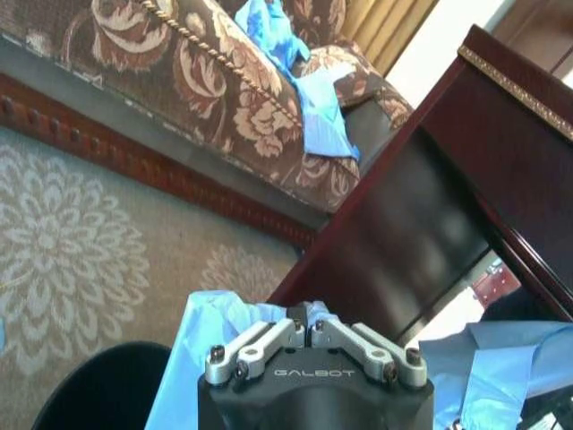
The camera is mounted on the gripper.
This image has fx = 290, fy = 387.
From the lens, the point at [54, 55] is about 52.8 centimetres away.
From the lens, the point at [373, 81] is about 133.1 centimetres away.
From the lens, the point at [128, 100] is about 62.6 centimetres away.
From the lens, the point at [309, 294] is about 76.1 centimetres away.
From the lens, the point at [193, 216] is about 103.2 centimetres away.
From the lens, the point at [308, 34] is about 145.9 centimetres away.
